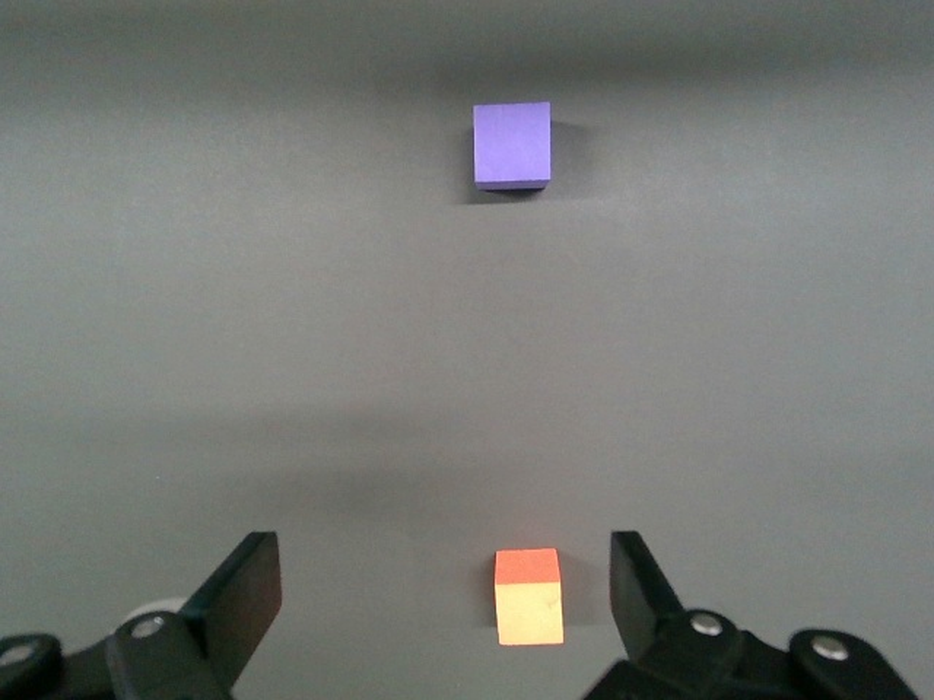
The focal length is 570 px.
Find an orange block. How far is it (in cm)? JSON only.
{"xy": [530, 619], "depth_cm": 50.9}
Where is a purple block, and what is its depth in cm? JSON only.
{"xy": [511, 131], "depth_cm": 44.8}
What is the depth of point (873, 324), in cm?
50.4
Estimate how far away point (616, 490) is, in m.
0.547
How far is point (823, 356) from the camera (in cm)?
51.2
